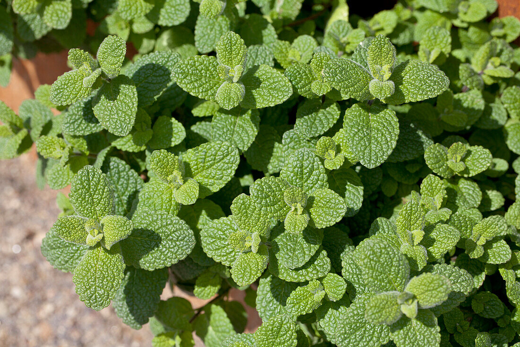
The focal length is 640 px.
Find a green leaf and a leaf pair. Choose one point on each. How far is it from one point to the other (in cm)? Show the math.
Green leaf: pixel (157, 240), depth ≈ 28.2 cm
Leaf pair: pixel (94, 235), depth ≈ 27.7 cm
Gap across the image ≈ 2.7 cm
Depth gap = 28.2 - 27.7 = 0.5 cm
Distance = √(gap across the image² + depth gap²) = √(2.7² + 0.5²) = 2.7 cm
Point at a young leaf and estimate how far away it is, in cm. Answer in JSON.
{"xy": [416, 82], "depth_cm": 28.0}
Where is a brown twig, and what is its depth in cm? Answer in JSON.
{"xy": [309, 17], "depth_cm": 38.2}
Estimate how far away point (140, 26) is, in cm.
35.7
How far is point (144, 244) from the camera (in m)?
0.284
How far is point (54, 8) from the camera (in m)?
0.353
